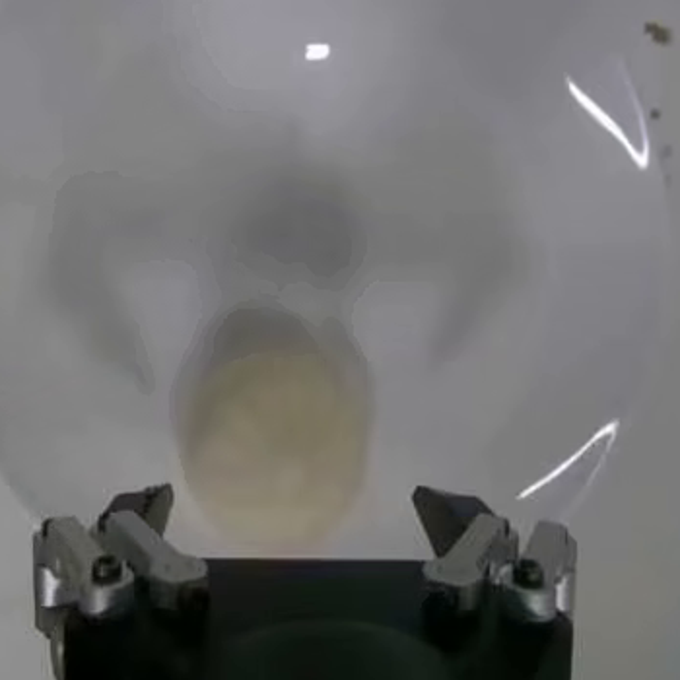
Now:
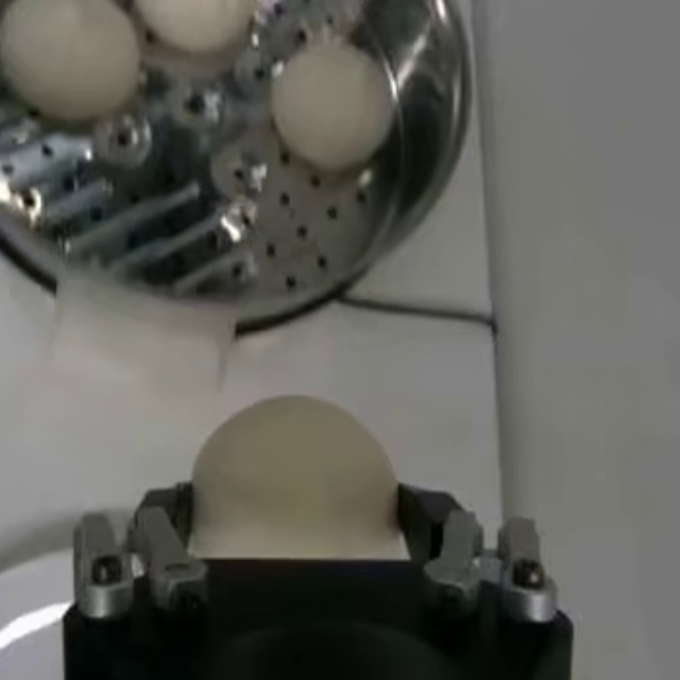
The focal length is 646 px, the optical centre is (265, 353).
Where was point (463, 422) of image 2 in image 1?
out of view
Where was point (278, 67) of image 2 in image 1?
out of view
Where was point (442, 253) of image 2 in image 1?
out of view
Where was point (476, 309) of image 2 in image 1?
out of view
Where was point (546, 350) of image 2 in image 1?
out of view
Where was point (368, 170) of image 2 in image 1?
out of view
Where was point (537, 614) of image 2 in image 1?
on the gripper
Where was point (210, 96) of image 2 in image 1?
out of view
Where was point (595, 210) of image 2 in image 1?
out of view
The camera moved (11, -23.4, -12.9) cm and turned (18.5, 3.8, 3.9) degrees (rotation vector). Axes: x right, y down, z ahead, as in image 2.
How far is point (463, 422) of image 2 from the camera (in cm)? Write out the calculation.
Same point in image 1: out of view, so can't triangulate
Depth by eye ≈ 54.4 cm
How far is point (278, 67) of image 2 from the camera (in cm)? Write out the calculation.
Same point in image 1: out of view, so can't triangulate
Depth by eye ≈ 41.4 cm
